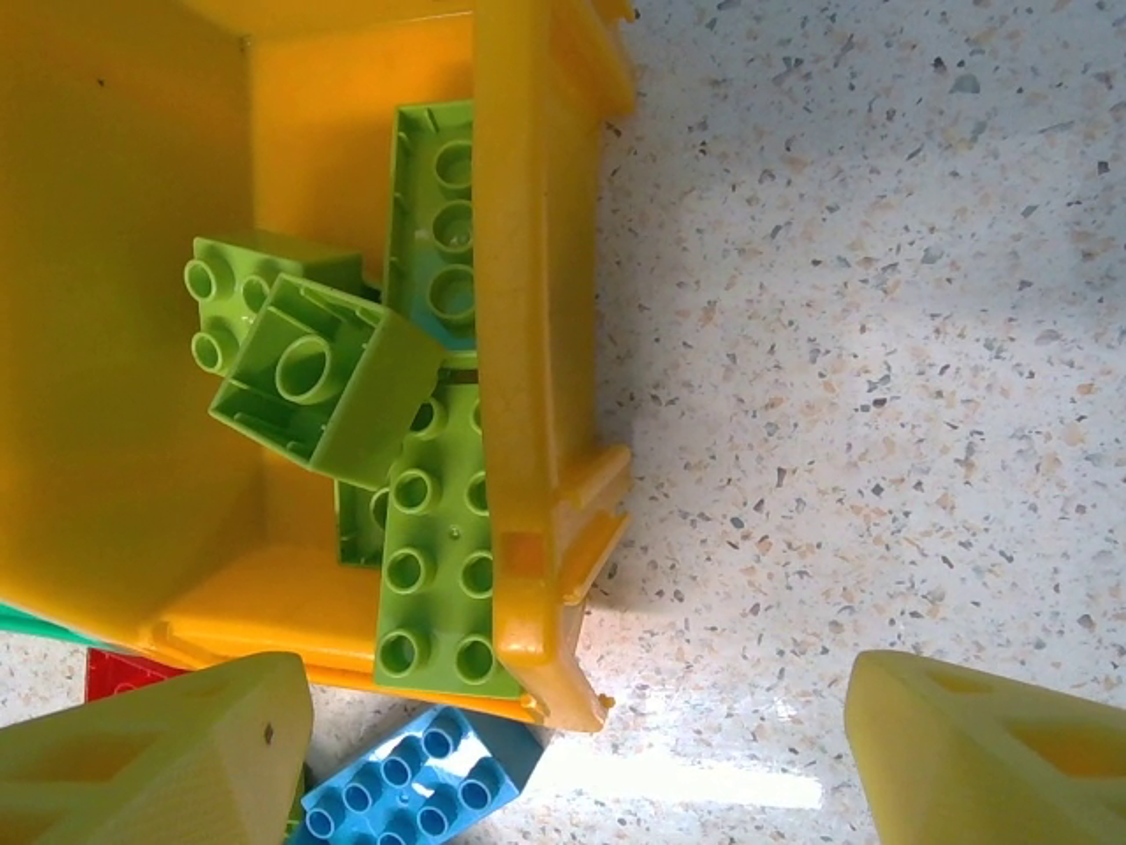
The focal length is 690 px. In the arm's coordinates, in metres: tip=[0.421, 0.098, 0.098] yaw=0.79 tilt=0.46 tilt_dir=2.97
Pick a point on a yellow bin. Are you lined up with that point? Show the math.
Yellow bin: at (166, 122)
Where the gripper would land: (667, 535)
Gap right in the image ≈ -0.115 m
Gap up in the image ≈ 0.103 m
Image right, in the arm's axes = (cos(yaw), sin(yaw)) = (cos(0.79), sin(0.79)) = (0.704, 0.710)
Image up, in the arm's axes = (-sin(yaw), cos(yaw)) = (-0.710, 0.704)
Move = gap right × image right + gap up × image up = -0.115 × (0.704, 0.710) + 0.103 × (-0.710, 0.704) = (-0.154, -0.009) m
New position = tip + move = (0.421, 0.098) + (-0.154, -0.009) = (0.267, 0.089) m
Length of the move = √((-0.154)² + (-0.009)²) = 0.154 m
Lined up (within 0.02 m)? 0.154 ≥ 0.02, so no
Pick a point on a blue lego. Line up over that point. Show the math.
Blue lego: at (440, 775)
Where the gripper would land: (667, 535)
Gap right in the image ≈ -0.059 m
Gap up in the image ≈ -0.065 m
Image right, in the arm's axes = (cos(yaw), sin(yaw)) = (cos(0.79), sin(0.79)) = (0.704, 0.710)
Image up, in the arm's axes = (-sin(yaw), cos(yaw)) = (-0.710, 0.704)
Move = gap right × image right + gap up × image up = -0.059 × (0.704, 0.710) + (-0.065) × (-0.710, 0.704) = (0.005, -0.088) m
New position = tip + move = (0.421, 0.098) + (0.005, -0.088) = (0.426, 0.010) m
Length of the move = √(0.005² + (-0.088)²) = 0.088 m
Lined up to begin with (within 0.02 m)? 0.088 ≥ 0.02, so no
